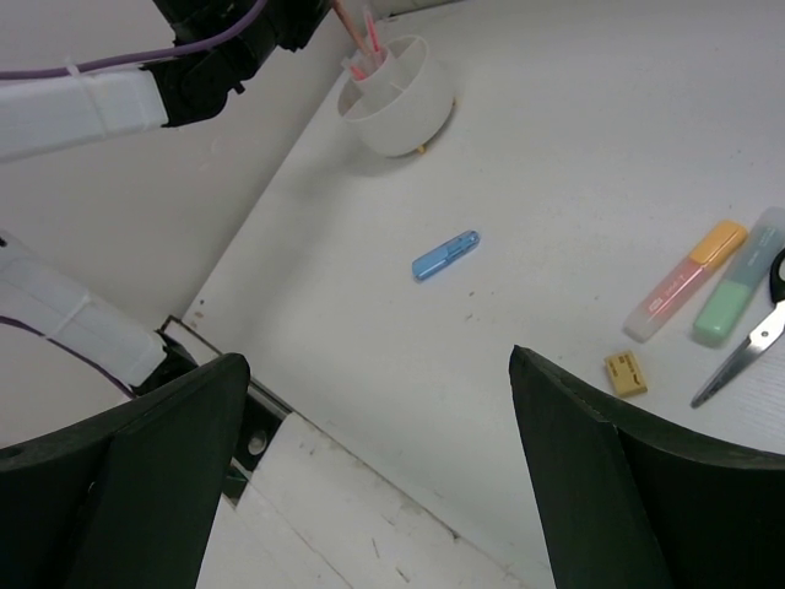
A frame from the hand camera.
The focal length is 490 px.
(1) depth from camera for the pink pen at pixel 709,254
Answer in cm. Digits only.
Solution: 38.1
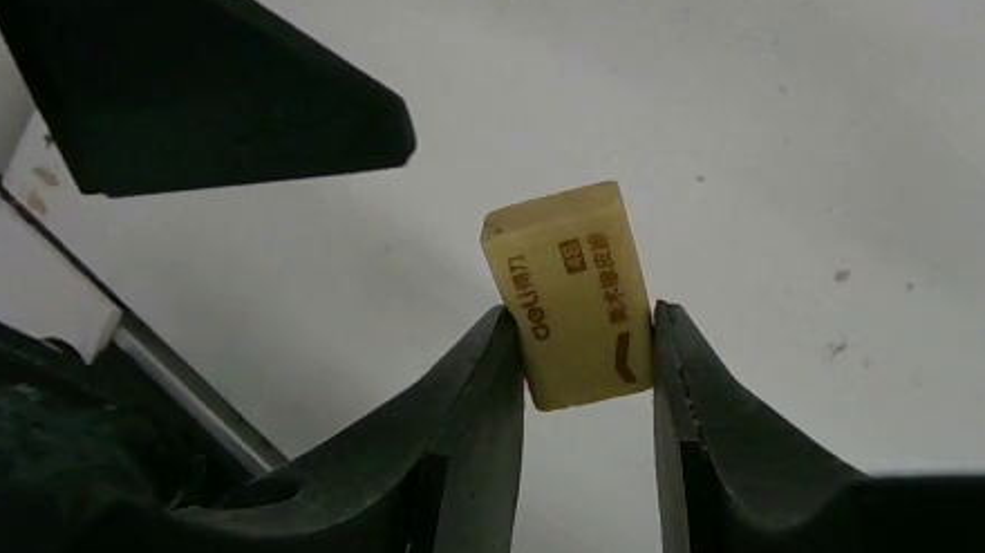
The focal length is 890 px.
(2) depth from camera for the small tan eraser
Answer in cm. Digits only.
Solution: 13.5
